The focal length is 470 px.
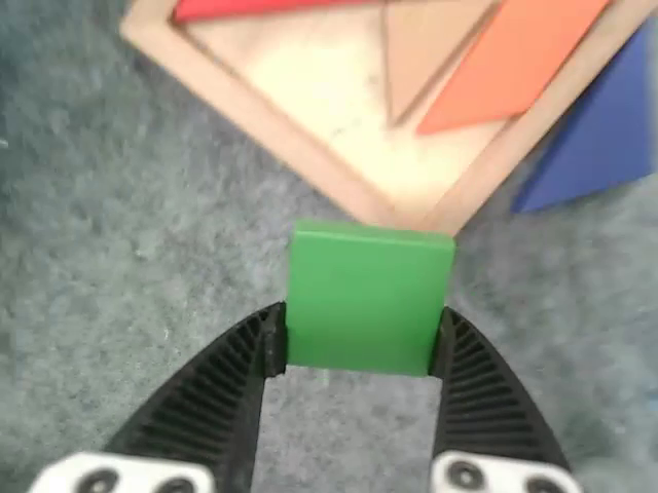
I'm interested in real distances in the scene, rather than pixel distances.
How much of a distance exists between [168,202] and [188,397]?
8.6 cm

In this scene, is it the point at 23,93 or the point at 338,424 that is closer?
the point at 23,93

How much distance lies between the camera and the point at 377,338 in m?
0.12

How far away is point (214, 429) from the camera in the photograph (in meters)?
0.09

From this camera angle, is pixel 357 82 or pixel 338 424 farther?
pixel 338 424

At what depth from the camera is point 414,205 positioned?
16.2 cm

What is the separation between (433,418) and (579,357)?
0.06 m

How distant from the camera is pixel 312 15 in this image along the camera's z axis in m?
0.14

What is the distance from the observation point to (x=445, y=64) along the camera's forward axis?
14.8 centimetres

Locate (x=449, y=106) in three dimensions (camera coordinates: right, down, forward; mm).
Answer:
(40, -43, 150)

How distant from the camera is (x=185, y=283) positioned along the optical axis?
0.555ft

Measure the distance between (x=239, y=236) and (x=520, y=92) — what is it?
0.10m

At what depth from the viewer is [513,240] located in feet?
0.57

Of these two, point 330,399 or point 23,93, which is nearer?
point 23,93

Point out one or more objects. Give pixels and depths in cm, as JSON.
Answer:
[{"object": "orange parallelogram", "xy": [514, 57], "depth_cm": 14.6}, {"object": "wood-coloured triangle", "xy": [428, 52], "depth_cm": 14.6}, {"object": "green square", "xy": [368, 298], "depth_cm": 11.9}]

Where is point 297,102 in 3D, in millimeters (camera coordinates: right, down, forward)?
(-8, -45, 151)

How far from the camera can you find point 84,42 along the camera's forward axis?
145 mm

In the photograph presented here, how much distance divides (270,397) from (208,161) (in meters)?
0.09
